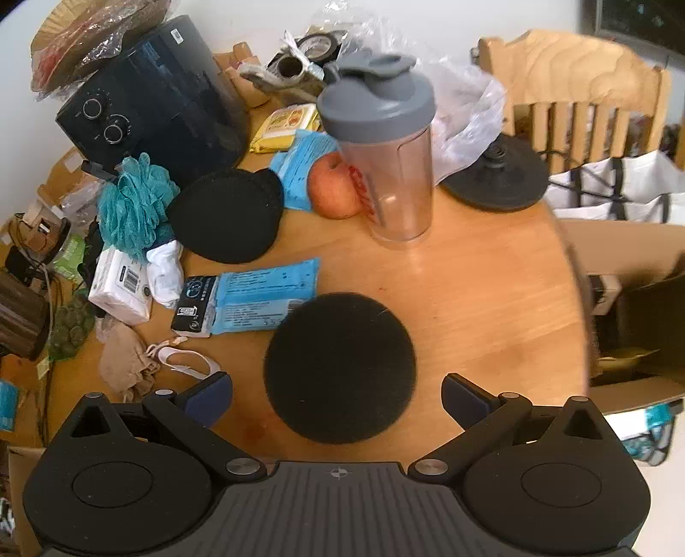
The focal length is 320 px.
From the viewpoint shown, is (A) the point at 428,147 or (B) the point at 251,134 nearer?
(A) the point at 428,147

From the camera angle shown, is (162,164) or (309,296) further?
(162,164)

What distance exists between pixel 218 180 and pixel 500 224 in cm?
30.6

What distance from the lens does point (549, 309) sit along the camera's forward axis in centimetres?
26.4

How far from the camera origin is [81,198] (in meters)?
0.547

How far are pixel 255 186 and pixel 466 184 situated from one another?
0.234 m

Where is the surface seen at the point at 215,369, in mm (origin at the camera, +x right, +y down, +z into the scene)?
(-130, 77, 322)

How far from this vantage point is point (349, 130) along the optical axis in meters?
0.201

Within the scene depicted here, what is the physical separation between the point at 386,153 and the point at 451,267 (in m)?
0.144

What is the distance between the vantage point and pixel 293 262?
1.206 feet

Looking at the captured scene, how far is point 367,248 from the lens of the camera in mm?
348

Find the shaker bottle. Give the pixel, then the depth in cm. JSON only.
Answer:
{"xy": [385, 140], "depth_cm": 20.4}

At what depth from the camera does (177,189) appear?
1.092ft

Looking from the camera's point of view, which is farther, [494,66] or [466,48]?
[466,48]

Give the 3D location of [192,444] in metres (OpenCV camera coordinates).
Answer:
(-0.032, 0.033, 0.062)

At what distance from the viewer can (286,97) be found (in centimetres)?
44.0

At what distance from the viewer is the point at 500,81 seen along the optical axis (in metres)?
0.315

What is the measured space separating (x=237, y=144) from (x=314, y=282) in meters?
0.308
